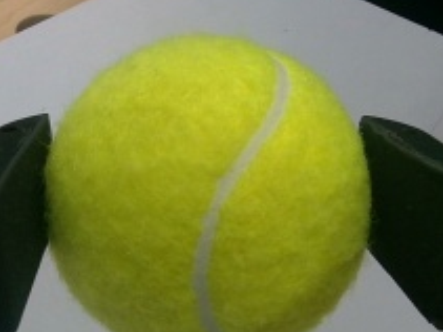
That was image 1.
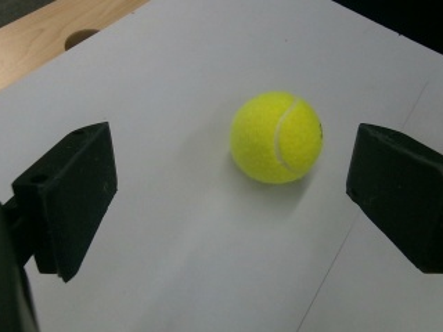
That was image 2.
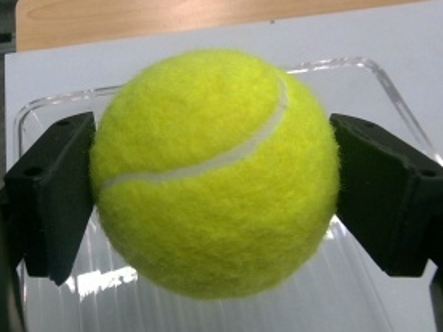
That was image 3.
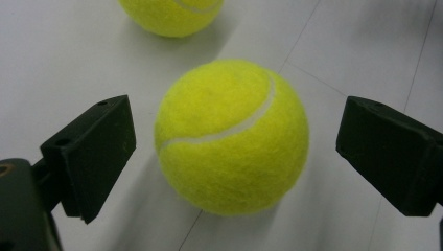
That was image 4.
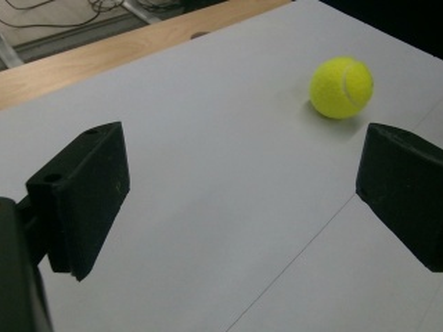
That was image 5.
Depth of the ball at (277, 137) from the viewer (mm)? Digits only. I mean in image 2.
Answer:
193
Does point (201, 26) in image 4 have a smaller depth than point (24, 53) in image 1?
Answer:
Yes.
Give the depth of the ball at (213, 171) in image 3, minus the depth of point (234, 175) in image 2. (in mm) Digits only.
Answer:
-164
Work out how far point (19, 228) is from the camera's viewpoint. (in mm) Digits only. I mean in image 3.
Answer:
74
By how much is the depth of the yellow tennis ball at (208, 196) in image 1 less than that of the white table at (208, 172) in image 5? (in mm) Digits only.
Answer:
201
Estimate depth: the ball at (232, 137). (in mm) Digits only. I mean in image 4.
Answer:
72
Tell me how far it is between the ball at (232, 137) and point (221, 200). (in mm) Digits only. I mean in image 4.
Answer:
23
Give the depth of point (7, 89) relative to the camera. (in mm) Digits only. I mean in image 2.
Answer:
255
